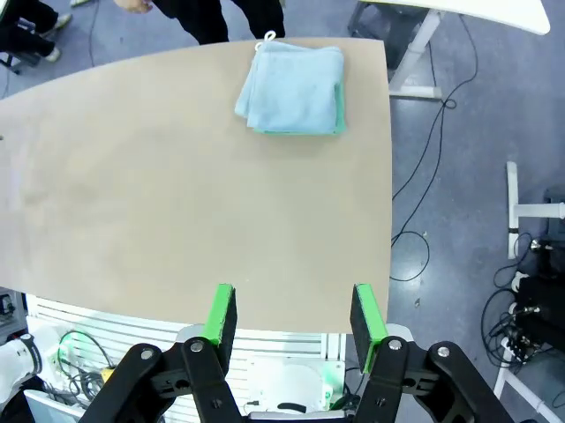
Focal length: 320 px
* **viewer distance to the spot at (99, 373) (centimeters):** 81
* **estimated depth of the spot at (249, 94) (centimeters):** 60
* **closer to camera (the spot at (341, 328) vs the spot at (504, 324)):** spot at (341, 328)
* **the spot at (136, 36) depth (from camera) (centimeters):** 158
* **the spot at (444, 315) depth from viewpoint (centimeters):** 142
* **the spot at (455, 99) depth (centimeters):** 139
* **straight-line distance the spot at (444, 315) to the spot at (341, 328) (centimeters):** 112
